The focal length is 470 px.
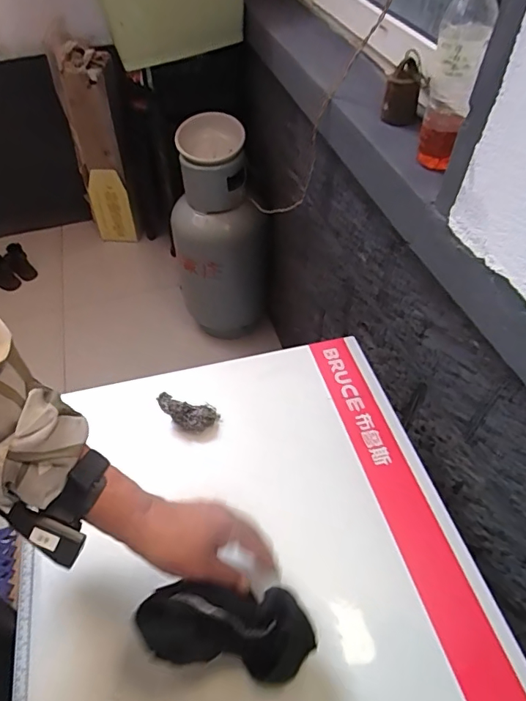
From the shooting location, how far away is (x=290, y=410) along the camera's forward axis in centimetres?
70.3

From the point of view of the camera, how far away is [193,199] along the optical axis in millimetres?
1441

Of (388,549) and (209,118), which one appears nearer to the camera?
(388,549)

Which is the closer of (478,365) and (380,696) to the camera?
(380,696)

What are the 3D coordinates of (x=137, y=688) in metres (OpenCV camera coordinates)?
(-0.133, 0.357, 0.484)

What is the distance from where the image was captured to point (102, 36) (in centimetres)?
174.8

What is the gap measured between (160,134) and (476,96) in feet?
5.005

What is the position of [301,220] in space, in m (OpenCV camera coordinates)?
(0.097, -0.340, 1.258)

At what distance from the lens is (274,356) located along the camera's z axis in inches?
30.45

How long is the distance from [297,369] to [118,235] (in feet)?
5.713

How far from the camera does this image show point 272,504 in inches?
24.65

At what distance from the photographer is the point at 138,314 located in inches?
76.52

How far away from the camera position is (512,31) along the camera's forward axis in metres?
0.485

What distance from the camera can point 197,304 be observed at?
1860mm

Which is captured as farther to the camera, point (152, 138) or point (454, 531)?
point (152, 138)

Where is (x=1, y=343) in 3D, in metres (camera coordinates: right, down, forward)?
(-0.220, -0.006, 0.381)

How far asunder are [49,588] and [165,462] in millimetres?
206

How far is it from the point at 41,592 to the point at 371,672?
0.382 meters

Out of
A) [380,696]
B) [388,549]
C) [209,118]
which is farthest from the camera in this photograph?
[209,118]

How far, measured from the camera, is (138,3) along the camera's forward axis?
116.1 centimetres

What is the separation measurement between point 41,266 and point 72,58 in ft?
2.801

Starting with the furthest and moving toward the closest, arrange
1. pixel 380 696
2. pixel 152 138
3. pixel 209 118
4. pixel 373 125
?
pixel 152 138, pixel 209 118, pixel 373 125, pixel 380 696

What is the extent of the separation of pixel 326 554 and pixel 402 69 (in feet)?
2.353
